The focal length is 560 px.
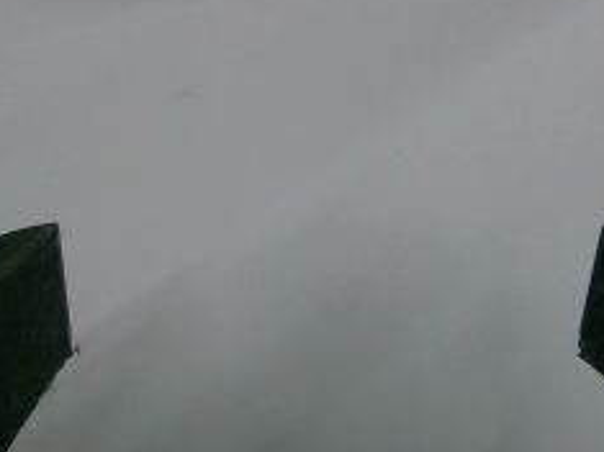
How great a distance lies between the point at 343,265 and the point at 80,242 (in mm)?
79

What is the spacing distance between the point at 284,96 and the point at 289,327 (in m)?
0.10

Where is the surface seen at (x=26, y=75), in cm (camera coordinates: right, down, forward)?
(-11.0, -6.0, 21.5)

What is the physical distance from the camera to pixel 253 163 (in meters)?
0.19

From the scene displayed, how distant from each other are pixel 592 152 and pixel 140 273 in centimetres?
15.3

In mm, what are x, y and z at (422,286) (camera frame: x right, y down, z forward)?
(34, 17, 160)

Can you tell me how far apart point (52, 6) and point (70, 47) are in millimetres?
35

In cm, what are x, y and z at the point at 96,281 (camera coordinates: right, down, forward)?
(-6.0, 1.6, 15.9)

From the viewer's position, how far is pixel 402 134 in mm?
196

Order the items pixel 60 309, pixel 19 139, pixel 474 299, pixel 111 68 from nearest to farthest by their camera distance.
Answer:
pixel 60 309 < pixel 474 299 < pixel 19 139 < pixel 111 68

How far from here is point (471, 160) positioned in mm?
189

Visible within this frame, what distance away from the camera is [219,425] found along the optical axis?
13.5 cm

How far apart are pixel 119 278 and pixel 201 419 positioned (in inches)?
1.91

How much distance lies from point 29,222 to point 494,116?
0.16 meters

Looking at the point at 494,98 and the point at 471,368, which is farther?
the point at 494,98

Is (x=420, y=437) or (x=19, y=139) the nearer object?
(x=420, y=437)

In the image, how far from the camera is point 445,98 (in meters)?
0.21

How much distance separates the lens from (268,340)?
149 millimetres

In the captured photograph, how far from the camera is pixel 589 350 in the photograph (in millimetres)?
98

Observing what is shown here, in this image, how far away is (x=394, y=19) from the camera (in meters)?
0.24

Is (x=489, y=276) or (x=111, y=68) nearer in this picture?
(x=489, y=276)

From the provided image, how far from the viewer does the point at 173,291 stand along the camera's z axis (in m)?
0.16

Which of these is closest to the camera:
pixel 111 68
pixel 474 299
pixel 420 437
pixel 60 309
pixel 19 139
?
pixel 60 309
